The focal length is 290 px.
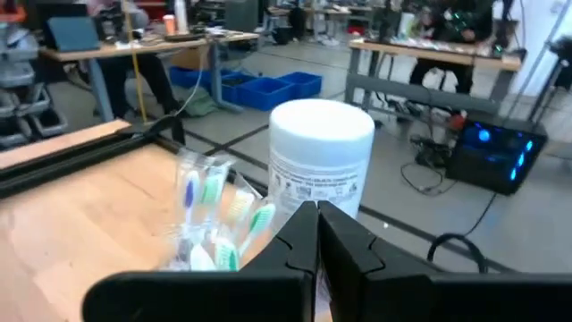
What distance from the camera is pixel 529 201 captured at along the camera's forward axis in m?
1.986

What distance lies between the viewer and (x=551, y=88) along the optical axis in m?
2.395

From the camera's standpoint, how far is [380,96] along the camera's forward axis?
2.924 m

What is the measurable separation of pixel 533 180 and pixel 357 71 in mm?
1636

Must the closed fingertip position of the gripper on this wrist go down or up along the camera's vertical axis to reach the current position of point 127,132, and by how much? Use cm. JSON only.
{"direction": "up", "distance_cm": 8.7}

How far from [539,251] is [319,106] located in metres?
1.929

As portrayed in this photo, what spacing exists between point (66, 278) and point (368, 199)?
175.6 cm

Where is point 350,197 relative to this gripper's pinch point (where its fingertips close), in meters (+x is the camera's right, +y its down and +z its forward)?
(0.054, 0.016, 0.184)

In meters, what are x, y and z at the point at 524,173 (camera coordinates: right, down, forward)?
(1.601, 0.073, 1.937)

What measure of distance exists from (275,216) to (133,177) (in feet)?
1.181

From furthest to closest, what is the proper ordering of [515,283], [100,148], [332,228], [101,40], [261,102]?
[261,102]
[101,40]
[100,148]
[332,228]
[515,283]

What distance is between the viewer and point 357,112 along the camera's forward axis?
0.307 metres

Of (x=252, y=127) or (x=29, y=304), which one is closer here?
(x=29, y=304)

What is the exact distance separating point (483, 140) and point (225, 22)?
3032 millimetres

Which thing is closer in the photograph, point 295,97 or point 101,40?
point 101,40

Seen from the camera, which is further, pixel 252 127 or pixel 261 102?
pixel 261 102

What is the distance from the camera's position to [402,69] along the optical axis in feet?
9.863

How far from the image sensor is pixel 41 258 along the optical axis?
0.379 meters

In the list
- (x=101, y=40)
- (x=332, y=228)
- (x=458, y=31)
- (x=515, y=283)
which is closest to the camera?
(x=515, y=283)

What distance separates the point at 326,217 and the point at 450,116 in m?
2.794

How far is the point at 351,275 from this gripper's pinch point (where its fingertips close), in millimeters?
44

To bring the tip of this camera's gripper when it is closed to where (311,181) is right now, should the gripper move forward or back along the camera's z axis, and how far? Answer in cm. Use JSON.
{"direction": "forward", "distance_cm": 16.2}

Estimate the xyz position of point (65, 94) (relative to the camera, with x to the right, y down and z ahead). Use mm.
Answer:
(-2371, -735, 3066)

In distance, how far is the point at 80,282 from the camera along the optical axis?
352 millimetres

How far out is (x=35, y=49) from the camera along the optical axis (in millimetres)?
1614

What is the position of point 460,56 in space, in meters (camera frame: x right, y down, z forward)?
(1.238, -0.758, 2.049)

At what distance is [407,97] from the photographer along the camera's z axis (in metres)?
2.384
